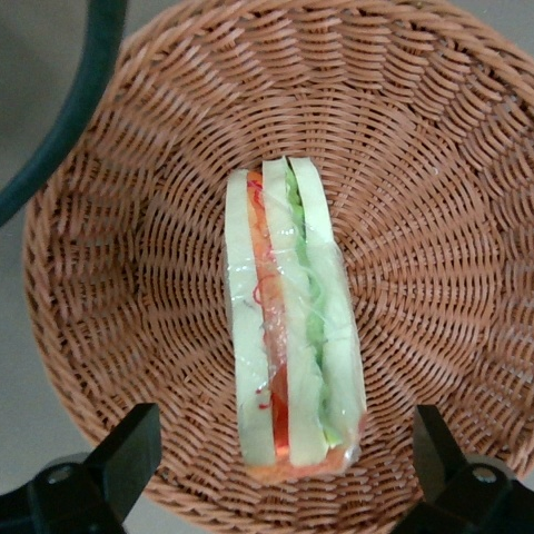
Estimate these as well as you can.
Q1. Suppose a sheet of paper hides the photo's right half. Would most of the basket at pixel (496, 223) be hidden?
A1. Yes.

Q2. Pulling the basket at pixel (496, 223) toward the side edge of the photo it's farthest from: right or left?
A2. Left.

